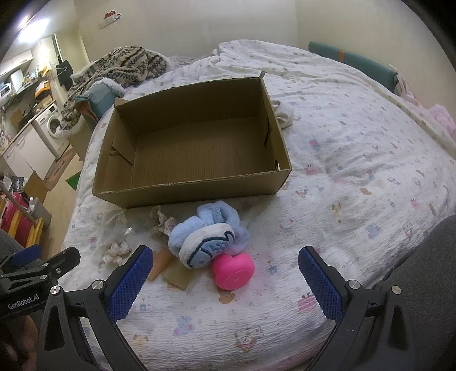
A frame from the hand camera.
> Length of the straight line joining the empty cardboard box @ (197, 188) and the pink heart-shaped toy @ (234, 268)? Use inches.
They're about 4.3 in apart.
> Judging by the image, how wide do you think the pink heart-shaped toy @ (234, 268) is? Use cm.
4.6 cm, roughly.
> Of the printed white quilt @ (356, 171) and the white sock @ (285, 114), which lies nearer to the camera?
The printed white quilt is closest.
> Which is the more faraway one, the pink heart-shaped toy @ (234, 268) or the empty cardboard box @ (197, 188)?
The empty cardboard box, it's more distant.
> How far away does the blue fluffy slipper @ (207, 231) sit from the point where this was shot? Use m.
It's about 0.174 m away.
